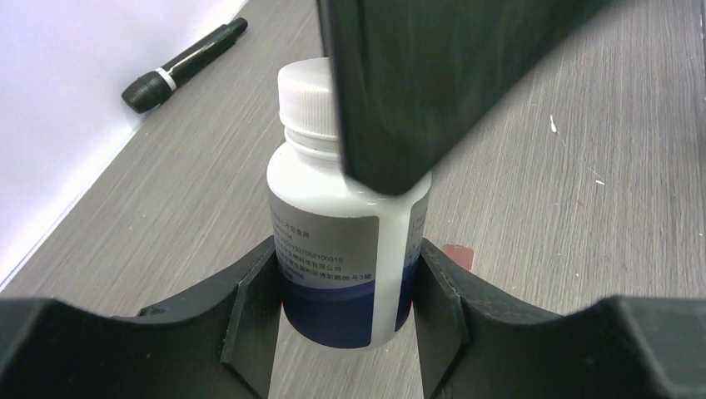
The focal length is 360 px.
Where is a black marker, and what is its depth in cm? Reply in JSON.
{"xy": [185, 65], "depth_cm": 56.1}
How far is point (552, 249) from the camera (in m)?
0.349
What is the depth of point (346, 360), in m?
0.327
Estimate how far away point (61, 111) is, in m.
0.468
